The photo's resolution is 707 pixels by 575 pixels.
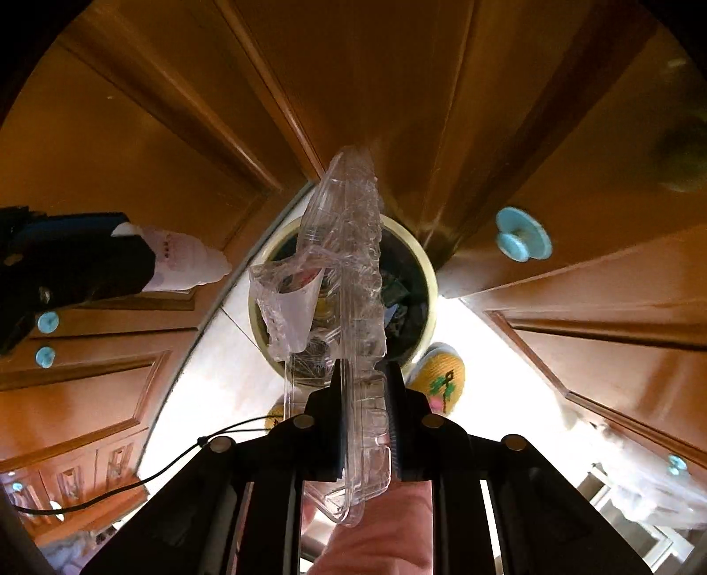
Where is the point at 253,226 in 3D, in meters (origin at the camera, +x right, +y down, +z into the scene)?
(-0.224, -0.152, 0.518)

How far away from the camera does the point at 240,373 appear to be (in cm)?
57.3

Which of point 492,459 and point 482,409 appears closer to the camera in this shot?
point 492,459

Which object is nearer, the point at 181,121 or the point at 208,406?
the point at 181,121

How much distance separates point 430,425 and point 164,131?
350 millimetres

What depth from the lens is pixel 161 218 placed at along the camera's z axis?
0.29 metres

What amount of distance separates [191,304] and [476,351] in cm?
59.9

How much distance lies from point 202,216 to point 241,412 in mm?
451

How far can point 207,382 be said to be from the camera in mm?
581

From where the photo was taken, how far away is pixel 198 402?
0.58 m

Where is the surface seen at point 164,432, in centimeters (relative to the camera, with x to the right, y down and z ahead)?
(-60.5, 40.7, 59.6)

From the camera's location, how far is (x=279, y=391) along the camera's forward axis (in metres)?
0.56

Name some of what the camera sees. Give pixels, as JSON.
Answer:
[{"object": "small white bottle", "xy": [184, 261]}, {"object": "pale blue knob", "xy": [523, 234]}, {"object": "clear plastic container", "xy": [353, 273]}, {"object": "yellow slipper", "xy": [441, 377]}, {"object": "trash bin", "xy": [426, 287]}]

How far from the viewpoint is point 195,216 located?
1.136ft

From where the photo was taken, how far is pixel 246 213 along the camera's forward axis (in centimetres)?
46.7

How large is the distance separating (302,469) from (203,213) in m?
0.42

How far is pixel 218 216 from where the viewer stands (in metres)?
0.40

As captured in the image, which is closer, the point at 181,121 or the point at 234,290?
the point at 181,121
